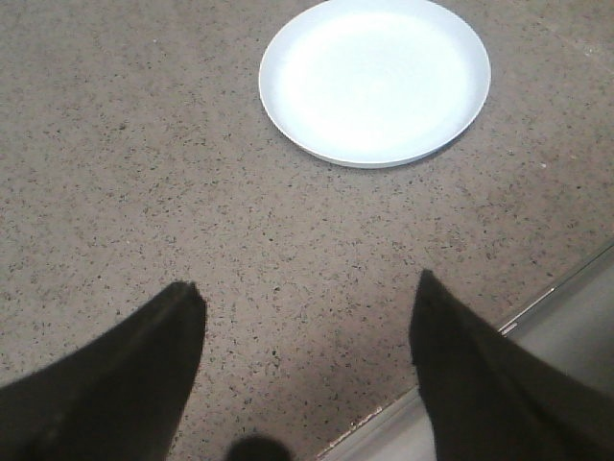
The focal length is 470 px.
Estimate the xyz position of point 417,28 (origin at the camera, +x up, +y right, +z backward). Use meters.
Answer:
(0.157, 0.095, -0.410)

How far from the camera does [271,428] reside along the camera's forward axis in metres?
0.273

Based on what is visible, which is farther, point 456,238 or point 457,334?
point 456,238

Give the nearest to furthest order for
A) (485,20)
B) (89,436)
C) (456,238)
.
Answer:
1. (89,436)
2. (456,238)
3. (485,20)

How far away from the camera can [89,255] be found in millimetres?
342

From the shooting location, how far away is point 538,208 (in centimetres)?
32.2

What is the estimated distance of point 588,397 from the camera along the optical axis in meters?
0.070

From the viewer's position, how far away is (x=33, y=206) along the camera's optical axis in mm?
369

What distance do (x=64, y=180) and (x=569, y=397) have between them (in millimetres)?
389

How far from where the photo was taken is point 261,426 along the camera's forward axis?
274 mm

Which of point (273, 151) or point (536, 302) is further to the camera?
point (273, 151)

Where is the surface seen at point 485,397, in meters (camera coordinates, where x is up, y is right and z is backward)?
(-0.032, 0.030, -0.080)

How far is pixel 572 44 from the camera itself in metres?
0.390

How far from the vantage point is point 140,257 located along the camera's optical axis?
1.104 ft

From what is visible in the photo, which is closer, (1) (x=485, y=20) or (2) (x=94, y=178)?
(2) (x=94, y=178)

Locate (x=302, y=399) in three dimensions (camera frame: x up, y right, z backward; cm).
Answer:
(-11.2, -0.3, -27.9)

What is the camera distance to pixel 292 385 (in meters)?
0.283

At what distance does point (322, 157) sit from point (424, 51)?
5.50 inches

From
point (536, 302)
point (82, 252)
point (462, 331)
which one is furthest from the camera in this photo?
point (82, 252)

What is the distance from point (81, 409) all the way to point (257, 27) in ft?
1.391

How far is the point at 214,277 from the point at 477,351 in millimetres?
257

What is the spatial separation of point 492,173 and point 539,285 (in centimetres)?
8.5

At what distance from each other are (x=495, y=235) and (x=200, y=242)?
0.667ft
